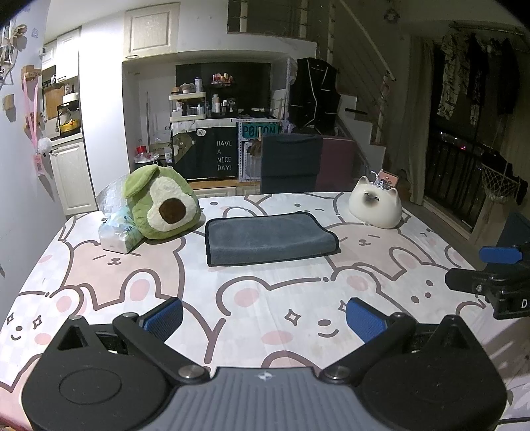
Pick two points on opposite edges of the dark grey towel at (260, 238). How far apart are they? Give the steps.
Real size ≈ 29.5 cm
Edge pixels: (205, 243), (332, 232)
Size in pixels = √((332 - 205)² + (243 - 232)²) = 127 px
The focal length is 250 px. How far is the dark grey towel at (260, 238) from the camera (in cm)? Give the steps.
Distance = focal length × real size / size in pixels = 250 × 29.5 / 127 = 58.1 cm
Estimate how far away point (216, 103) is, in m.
1.936
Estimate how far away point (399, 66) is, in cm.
212.7
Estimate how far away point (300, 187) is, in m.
1.525
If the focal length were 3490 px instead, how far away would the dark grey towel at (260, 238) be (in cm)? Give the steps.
Distance = focal length × real size / size in pixels = 3490 × 29.5 / 127 = 810.7 cm
